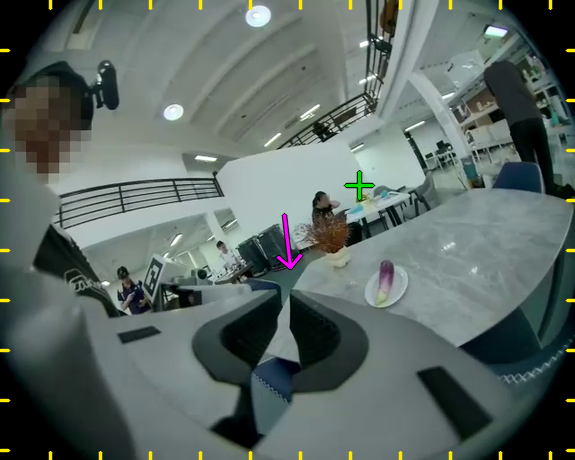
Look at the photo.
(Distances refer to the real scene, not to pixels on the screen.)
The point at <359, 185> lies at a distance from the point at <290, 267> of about 2.63 m.
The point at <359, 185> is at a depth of 2.81 m.
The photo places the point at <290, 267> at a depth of 3.47 m.
